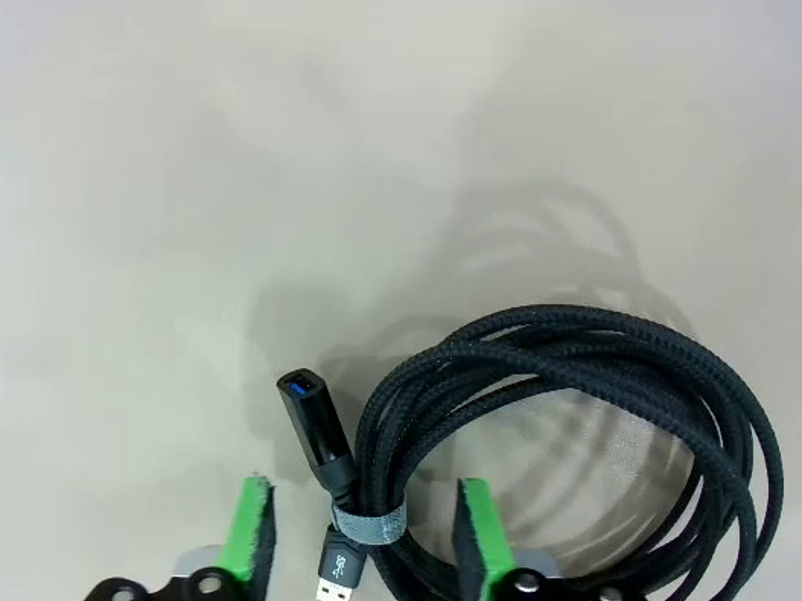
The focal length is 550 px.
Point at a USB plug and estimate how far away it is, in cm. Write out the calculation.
Location: (343, 557)
Opposite edges: (320, 563), (361, 574)
Size in the image = √((361 − 320)² + (574 − 563)²) = 42 px
Real size ≈ 1.4 cm
Depth = focal length × real size / size in the image = 550 × 1.4 / 42 = 18.3 cm
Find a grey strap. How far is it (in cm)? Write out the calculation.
Location: (367, 530)
Opposite edges: (336, 527), (406, 520)
Size in the image = √((406 − 336)² + (527 − 520)²) = 70 px
Real size ≈ 2.0 cm
Depth = focal length × real size / size in the image = 550 × 2.0 / 70 = 15.7 cm
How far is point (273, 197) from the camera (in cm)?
13.5
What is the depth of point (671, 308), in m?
0.136
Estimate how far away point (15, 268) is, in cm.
14.9
